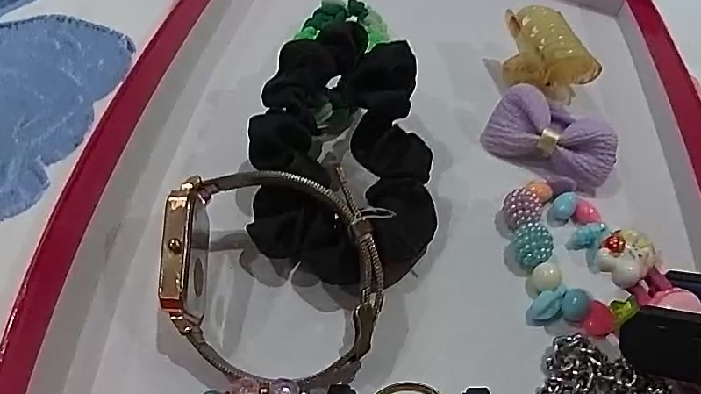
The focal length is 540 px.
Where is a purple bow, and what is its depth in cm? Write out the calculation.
Position in the image: (526, 123)
Edge pixels: (494, 110), (613, 167)
Span in the image = sqrt((613 - 494)^2 + (167 - 110)^2) = 132 px
Real span: about 4.8 cm
Distance = focal length * real span / span in the image = 540 * 4.8 / 132 = 19.6 cm
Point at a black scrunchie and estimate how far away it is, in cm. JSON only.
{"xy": [292, 225], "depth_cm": 14.7}
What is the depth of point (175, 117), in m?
0.173
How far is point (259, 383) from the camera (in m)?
0.134
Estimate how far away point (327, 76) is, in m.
0.162
